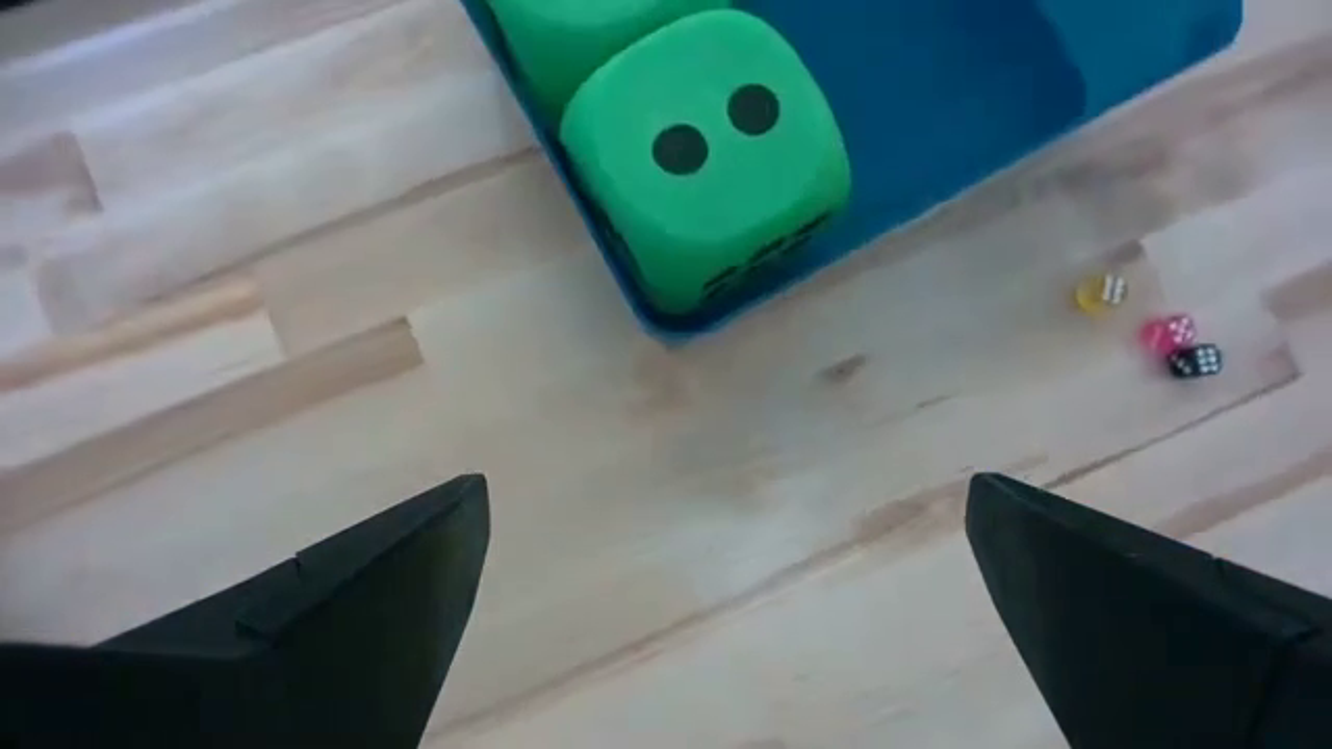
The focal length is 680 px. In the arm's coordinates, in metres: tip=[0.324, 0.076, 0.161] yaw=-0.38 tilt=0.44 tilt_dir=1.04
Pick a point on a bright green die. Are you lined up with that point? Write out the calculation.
Bright green die: at (700, 136)
Going straight down, the gripper lands at: (669, 460)
Offset right in the picture ≈ 0.005 m
Offset up in the picture ≈ 0.105 m
Picture right, in the arm's axes = (cos(yaw), sin(yaw)) = (cos(-0.38), sin(-0.38)) = (0.929, -0.371)
Picture up, in the arm's axes = (-sin(yaw), cos(yaw)) = (0.371, 0.929)
Move = offset right * picture right + offset up * picture up = 0.005 * (0.929, -0.371) + 0.105 * (0.371, 0.929) = (0.044, 0.096) m
Target = tip + move = (0.324, 0.076) + (0.044, 0.096) = (0.368, 0.172) m
Length of the move = sqrt(0.044^2 + 0.096^2) = 0.106 m
Lined up (within 0.02 m)? 0.106 >= 0.02, so no
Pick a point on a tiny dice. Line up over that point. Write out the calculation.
Tiny dice: at (1195, 363)
Going straight down, the gripper lands at: (669, 460)
Offset right in the picture ≈ 0.230 m
Offset up in the picture ≈ 0.040 m
Picture right, in the arm's axes = (cos(yaw), sin(yaw)) = (cos(-0.38), sin(-0.38)) = (0.929, -0.371)
Picture up, in the arm's axes = (-sin(yaw), cos(yaw)) = (0.371, 0.929)
Move = offset right * picture right + offset up * picture up = 0.230 * (0.929, -0.371) + 0.040 * (0.371, 0.929) = (0.229, -0.048) m
Target = tip + move = (0.324, 0.076) + (0.229, -0.048) = (0.553, 0.028) m
Length of the move = sqrt(0.229^2 + (-0.048)^2) = 0.234 m
Lined up already (within 0.02 m)? 0.234 >= 0.02, so no
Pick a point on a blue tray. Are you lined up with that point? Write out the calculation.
Blue tray: at (960, 80)
Going straight down, the gripper lands at: (669, 460)
Offset right in the picture ≈ 0.135 m
Offset up in the picture ≈ 0.172 m
Picture right, in the arm's axes = (cos(yaw), sin(yaw)) = (cos(-0.38), sin(-0.38)) = (0.929, -0.371)
Picture up, in the arm's axes = (-sin(yaw), cos(yaw)) = (0.371, 0.929)
Move = offset right * picture right + offset up * picture up = 0.135 * (0.929, -0.371) + 0.172 * (0.371, 0.929) = (0.189, 0.110) m
Target = tip + move = (0.324, 0.076) + (0.189, 0.110) = (0.513, 0.186) m
Length of the move = sqrt(0.189^2 + 0.110^2) = 0.219 m
Lined up (within 0.02 m)? 0.219 >= 0.02, so no
